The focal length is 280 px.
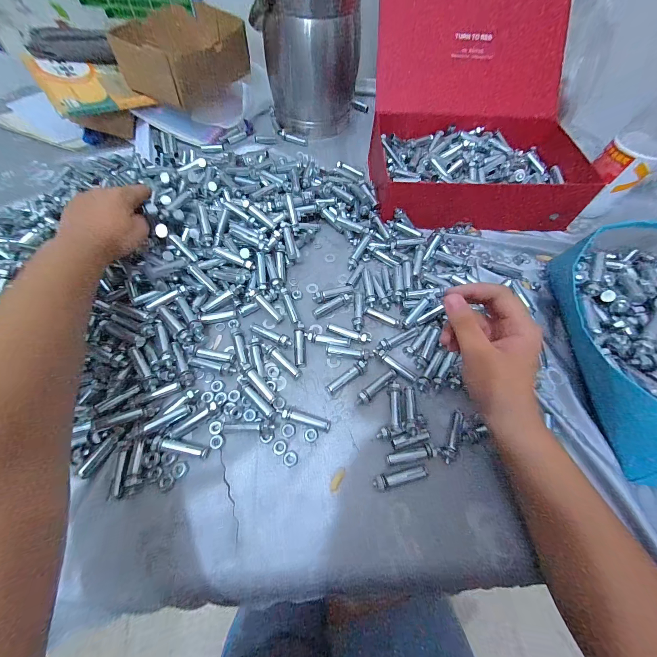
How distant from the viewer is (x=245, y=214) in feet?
1.249

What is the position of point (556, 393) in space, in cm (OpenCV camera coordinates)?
(25.5, 7.3, 31.8)

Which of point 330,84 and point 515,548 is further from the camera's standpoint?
point 330,84

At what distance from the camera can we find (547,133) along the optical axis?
448mm

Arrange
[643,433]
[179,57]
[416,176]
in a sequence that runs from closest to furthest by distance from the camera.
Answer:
[643,433]
[416,176]
[179,57]

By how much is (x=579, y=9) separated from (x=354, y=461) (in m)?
0.789

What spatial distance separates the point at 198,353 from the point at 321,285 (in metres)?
0.173

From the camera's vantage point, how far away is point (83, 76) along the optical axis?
0.483 meters

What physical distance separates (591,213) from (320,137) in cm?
48.8

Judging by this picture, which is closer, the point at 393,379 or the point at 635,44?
the point at 393,379

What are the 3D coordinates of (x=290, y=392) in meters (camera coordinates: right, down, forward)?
(-0.042, 0.070, 0.313)

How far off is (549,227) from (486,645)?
974mm

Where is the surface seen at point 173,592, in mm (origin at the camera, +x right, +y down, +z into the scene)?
(-129, 220, 237)

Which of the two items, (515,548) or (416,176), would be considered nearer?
(515,548)

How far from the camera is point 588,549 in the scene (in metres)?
0.212

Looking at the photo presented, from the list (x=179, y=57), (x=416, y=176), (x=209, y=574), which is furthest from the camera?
(x=179, y=57)

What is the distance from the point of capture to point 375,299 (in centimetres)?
36.6

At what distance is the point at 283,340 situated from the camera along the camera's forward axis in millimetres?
327

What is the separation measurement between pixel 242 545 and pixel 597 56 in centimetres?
87.6

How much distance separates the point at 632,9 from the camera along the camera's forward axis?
1.393 ft

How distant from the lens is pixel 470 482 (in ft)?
0.889

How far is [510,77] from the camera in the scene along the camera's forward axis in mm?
446

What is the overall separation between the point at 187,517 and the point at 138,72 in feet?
2.140
